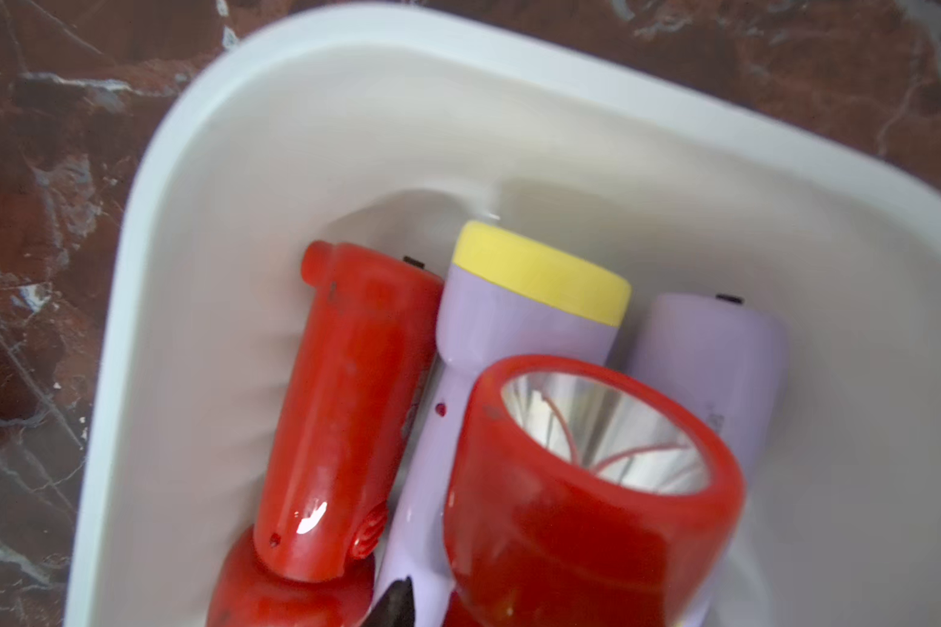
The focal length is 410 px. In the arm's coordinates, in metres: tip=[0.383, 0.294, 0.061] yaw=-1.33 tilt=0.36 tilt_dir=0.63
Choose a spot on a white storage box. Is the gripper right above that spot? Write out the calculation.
White storage box: pixel (426, 119)
Spot straight below the gripper: (509, 599)
Gap right in the image ≈ -0.018 m
Gap up in the image ≈ 0.098 m
Image right, in the arm's axes = (cos(yaw), sin(yaw)) = (cos(-1.33), sin(-1.33)) = (0.238, -0.971)
Image up, in the arm's axes = (-sin(yaw), cos(yaw)) = (0.971, 0.238)
Move = gap right · image right + gap up · image up = -0.018 · (0.238, -0.971) + 0.098 · (0.971, 0.238) = (0.091, 0.041) m
Target = tip + move = (0.383, 0.294) + (0.091, 0.041) = (0.474, 0.335) m
Distance to move = √(0.091² + 0.041²) = 0.100 m
Lined up (within 0.02 m)? 0.100 ≥ 0.02, so no
